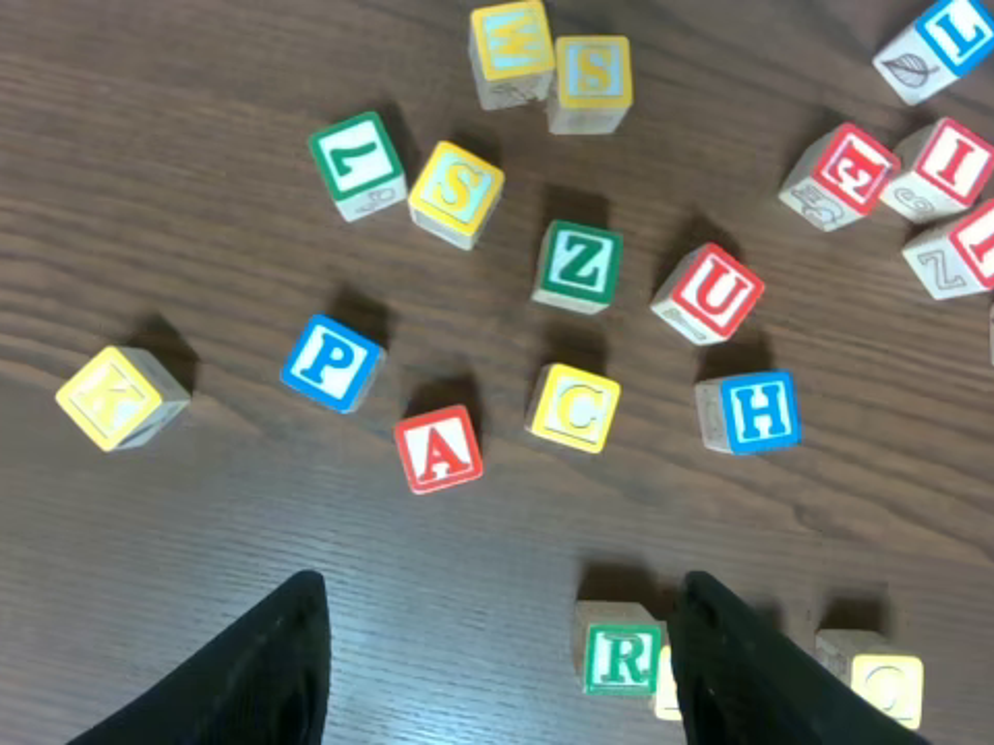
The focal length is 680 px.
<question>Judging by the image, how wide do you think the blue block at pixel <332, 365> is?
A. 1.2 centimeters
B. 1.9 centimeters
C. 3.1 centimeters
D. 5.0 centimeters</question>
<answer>C</answer>
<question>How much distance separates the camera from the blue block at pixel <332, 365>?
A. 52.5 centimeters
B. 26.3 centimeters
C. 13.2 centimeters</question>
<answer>B</answer>
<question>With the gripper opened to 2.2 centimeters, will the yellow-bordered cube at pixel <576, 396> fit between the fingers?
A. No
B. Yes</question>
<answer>A</answer>
